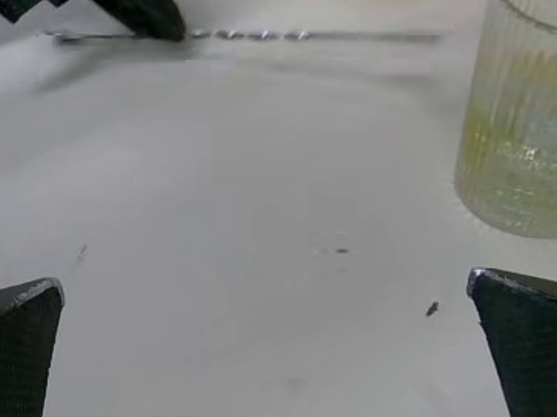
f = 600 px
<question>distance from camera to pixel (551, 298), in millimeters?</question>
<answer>85 mm</answer>
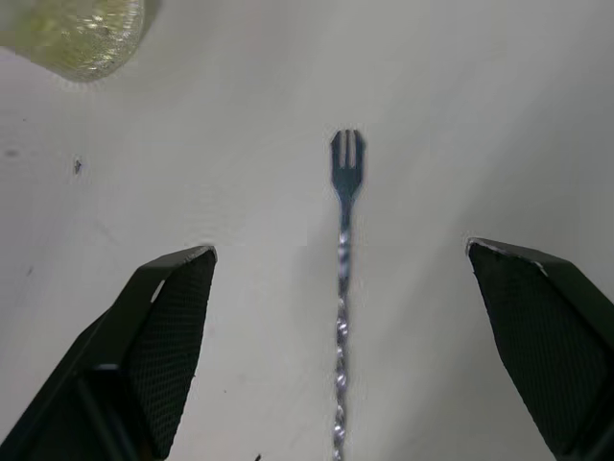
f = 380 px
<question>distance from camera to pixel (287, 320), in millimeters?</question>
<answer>165 mm</answer>
